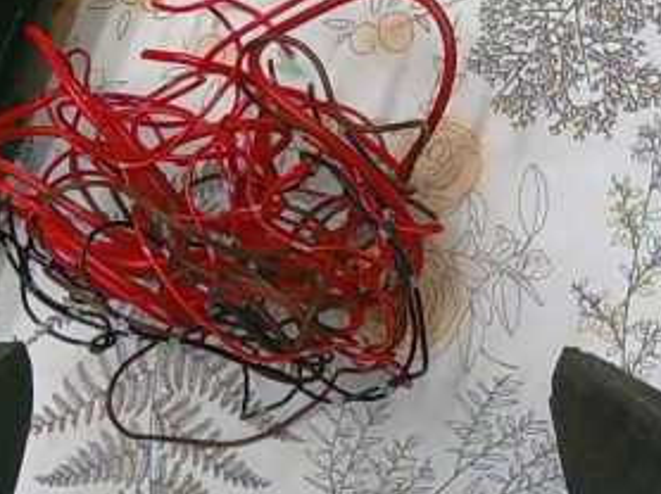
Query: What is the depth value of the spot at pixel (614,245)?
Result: Depth: 10.5 inches.
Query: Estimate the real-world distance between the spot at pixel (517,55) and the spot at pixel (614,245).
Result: Somewhere around 2.5 inches.
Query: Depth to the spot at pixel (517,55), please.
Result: That's 10.9 inches.
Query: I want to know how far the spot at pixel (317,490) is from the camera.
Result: It's roughly 11.3 inches from the lens.
